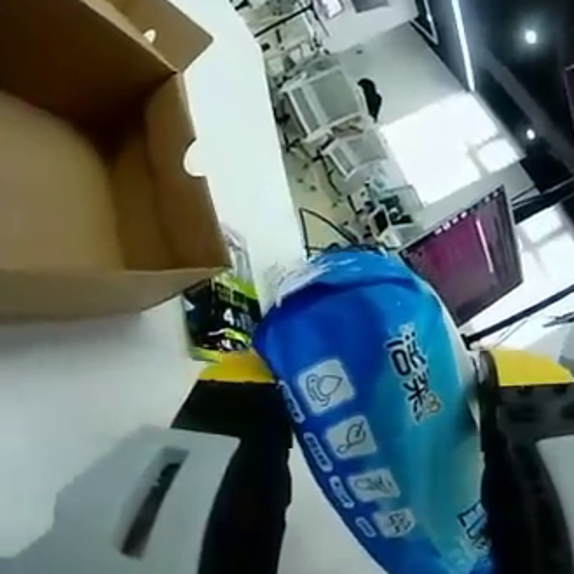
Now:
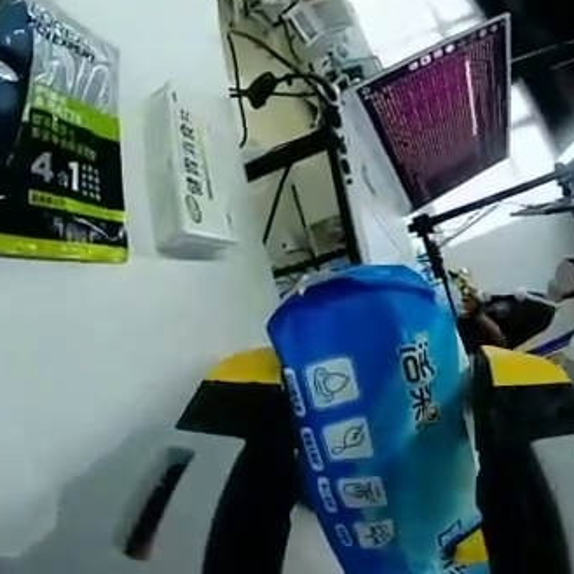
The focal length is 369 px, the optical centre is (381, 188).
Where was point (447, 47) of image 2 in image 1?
[461, 214]
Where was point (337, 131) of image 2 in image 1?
hidden
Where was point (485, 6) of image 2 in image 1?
[509, 123]
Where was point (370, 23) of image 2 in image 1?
[403, 151]
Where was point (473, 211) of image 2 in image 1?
[506, 327]
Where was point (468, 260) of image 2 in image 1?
hidden
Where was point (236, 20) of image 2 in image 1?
hidden
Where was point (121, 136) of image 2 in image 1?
[258, 296]
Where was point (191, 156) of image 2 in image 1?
hidden
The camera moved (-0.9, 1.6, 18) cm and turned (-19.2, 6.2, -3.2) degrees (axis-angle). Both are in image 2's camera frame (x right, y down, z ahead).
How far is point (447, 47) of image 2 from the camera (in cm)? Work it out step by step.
Same point in image 1: (461, 214)
Lens distortion: too large to triangulate
Estimated depth ≈ 42.9 cm
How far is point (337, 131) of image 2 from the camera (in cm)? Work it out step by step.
Same point in image 1: hidden, so can't triangulate
Estimated depth ≈ 38.8 cm
